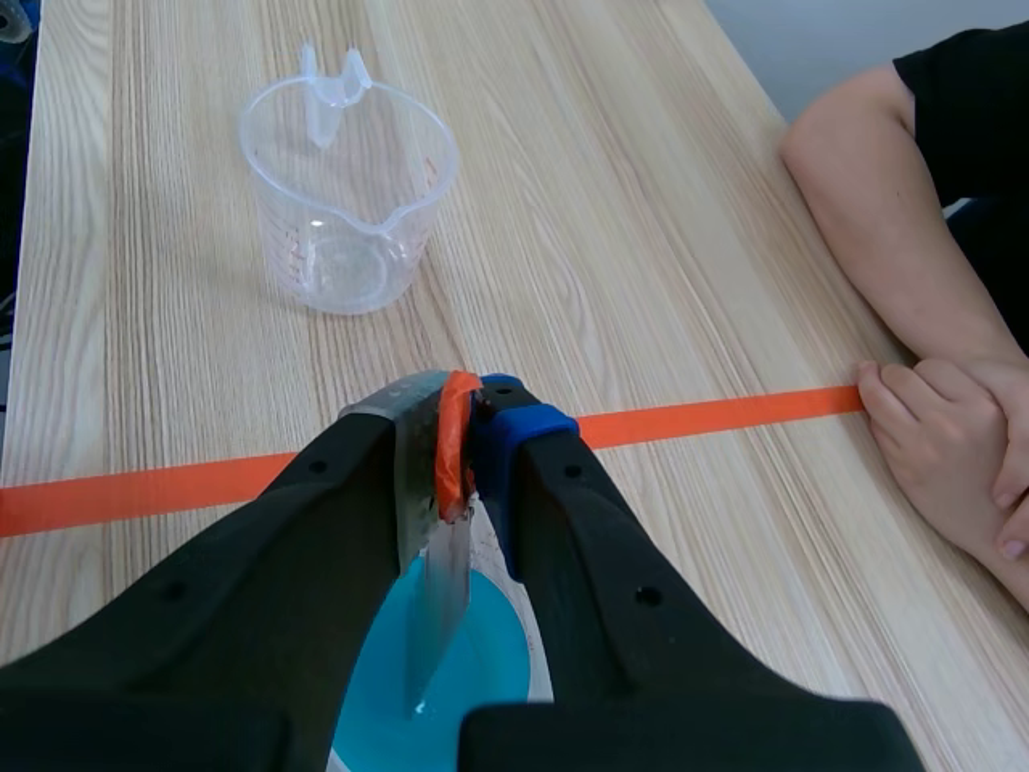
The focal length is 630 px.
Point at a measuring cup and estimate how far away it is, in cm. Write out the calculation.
Position in the image: (351, 160)
Opposite edges: (270, 266), (409, 95)
Apparent span = sqrt((409 - 270)**2 + (266 - 95)**2) = 220 px
True span ~ 10.7 cm
Distance = focal length * true span / apparent span = 630 * 10.7 / 220 = 30.6 cm
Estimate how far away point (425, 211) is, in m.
0.272
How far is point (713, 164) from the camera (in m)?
0.522
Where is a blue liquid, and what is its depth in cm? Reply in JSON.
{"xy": [484, 668], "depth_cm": 24.2}
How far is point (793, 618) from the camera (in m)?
0.323
